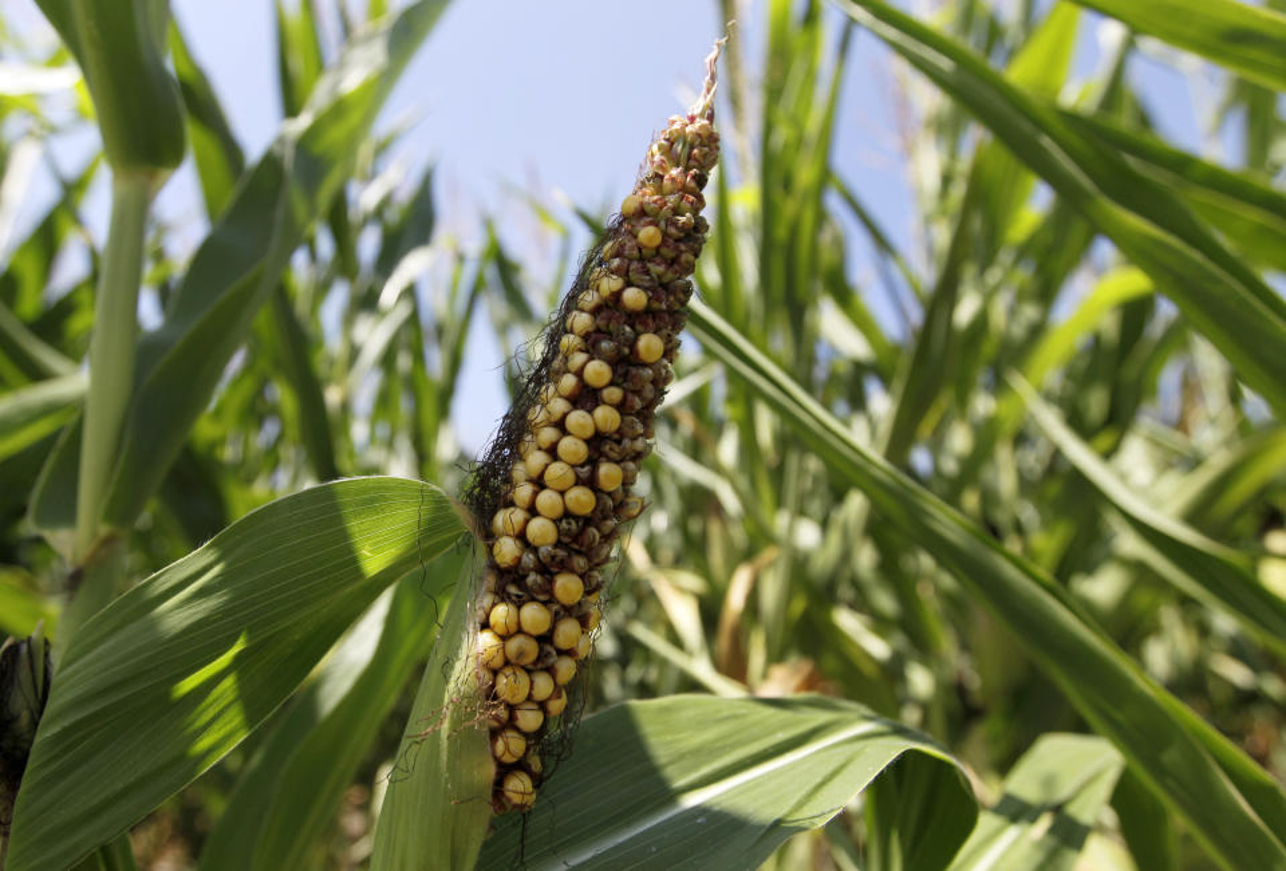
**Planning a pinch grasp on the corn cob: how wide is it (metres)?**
0.03

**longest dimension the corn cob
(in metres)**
0.18

